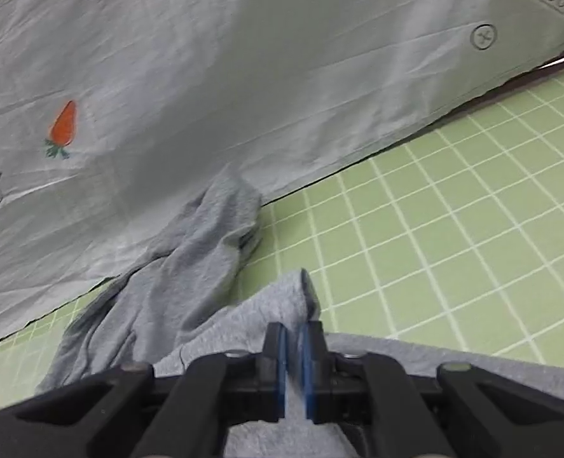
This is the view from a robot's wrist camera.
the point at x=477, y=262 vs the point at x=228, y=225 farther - the point at x=228, y=225
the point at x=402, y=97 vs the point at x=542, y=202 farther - the point at x=402, y=97
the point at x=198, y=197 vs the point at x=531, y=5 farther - the point at x=198, y=197
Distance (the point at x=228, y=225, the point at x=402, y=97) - 0.21 m
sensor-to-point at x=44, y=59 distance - 0.43 m
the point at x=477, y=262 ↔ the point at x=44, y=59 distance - 0.45 m
